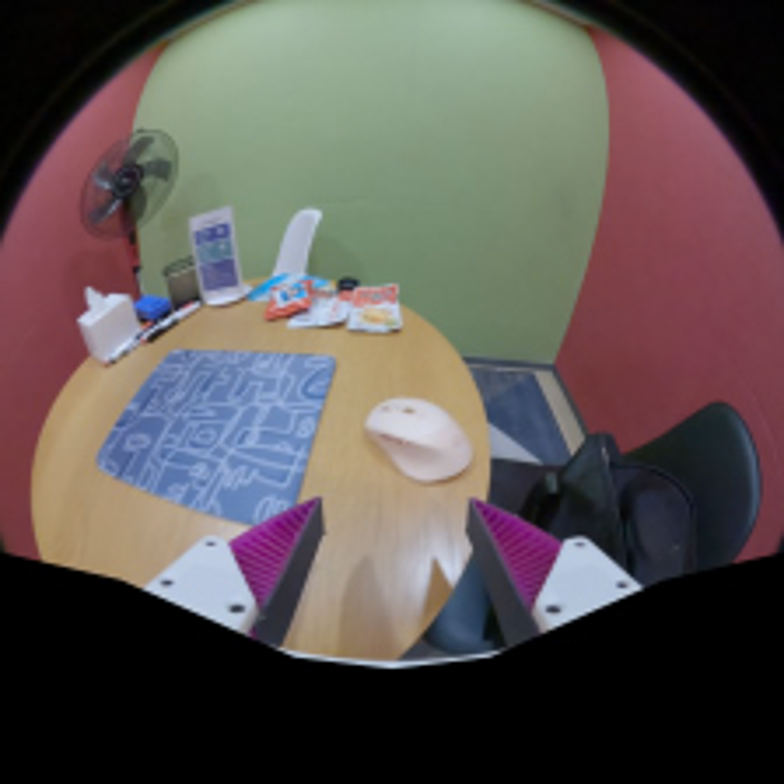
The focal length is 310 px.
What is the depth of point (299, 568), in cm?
10.7
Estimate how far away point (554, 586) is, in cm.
7.0
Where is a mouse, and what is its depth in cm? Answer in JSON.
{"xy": [421, 439], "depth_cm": 27.5}
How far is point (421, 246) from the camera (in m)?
1.219
